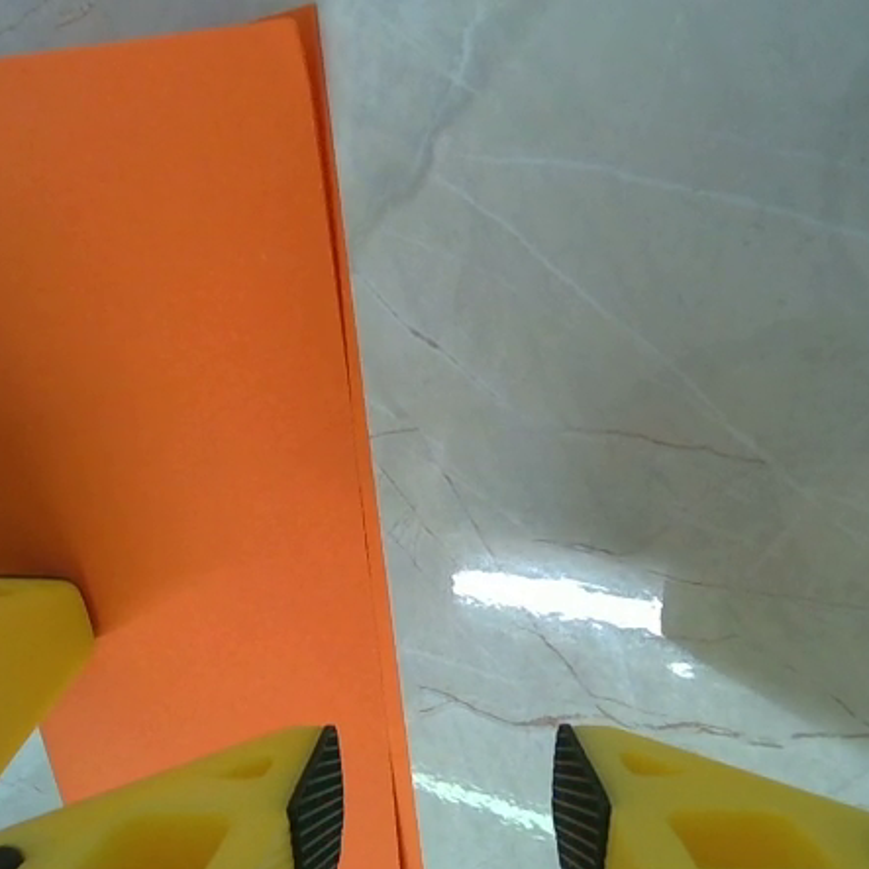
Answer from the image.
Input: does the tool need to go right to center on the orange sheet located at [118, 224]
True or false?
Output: False
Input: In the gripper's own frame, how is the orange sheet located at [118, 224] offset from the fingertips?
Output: Left by 2.1 inches, up by 2.1 inches, forward by 2.4 inches
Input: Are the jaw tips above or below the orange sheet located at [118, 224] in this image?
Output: Below
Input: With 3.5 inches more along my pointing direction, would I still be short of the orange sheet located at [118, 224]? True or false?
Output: False
